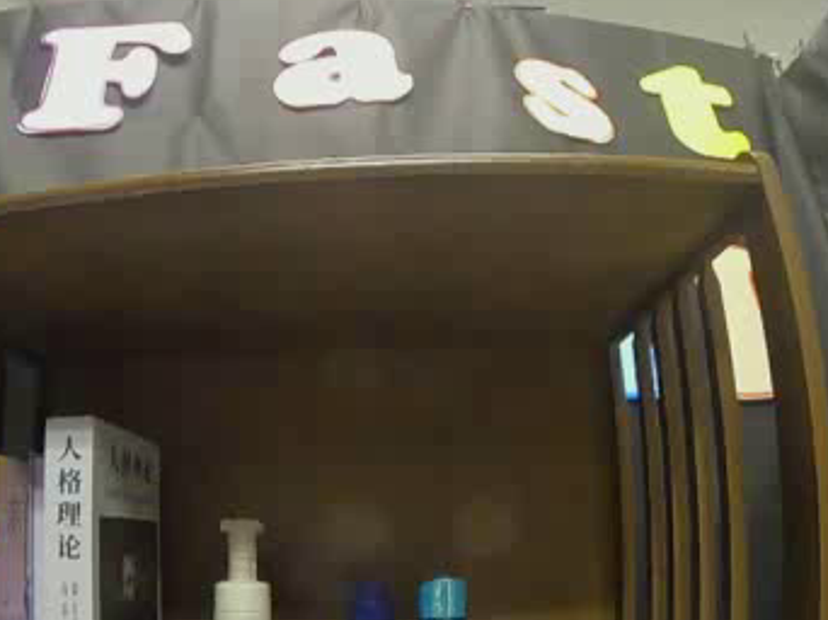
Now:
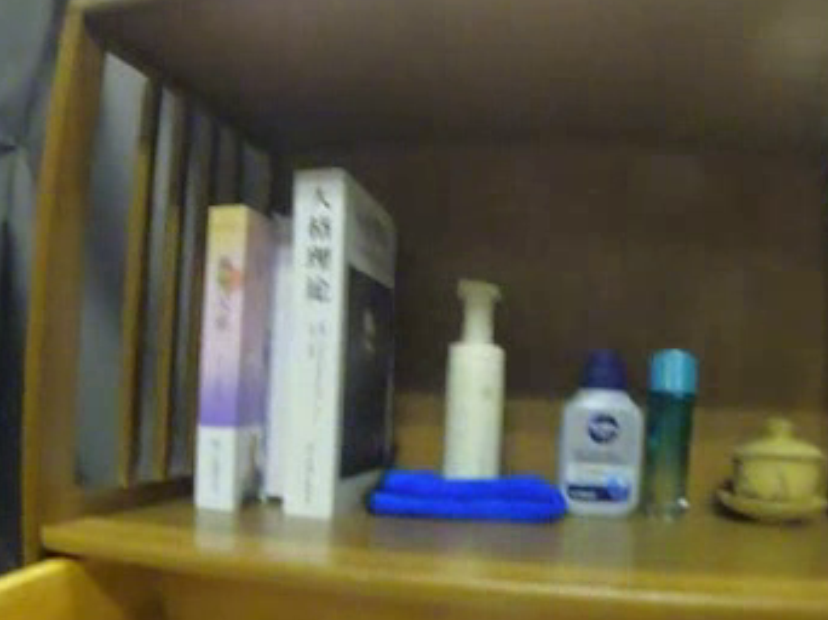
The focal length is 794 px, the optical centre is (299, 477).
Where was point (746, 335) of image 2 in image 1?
[523, 538]
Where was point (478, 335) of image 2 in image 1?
[242, 571]
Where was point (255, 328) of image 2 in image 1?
[12, 578]
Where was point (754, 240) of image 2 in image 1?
[530, 438]
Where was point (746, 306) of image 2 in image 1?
[522, 508]
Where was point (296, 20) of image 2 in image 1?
[58, 245]
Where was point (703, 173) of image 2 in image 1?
[477, 371]
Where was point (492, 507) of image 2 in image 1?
out of view
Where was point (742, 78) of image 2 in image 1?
[519, 285]
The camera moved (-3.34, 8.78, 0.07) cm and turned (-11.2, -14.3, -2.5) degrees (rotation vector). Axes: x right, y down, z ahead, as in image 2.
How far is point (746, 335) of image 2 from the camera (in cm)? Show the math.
In image 1: (523, 538)
Lens distortion: too large to triangulate
Depth by eye ≈ 59.5 cm
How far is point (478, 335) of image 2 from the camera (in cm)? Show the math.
In image 1: (242, 571)
Lens distortion: too large to triangulate
Depth by eye ≈ 59.9 cm
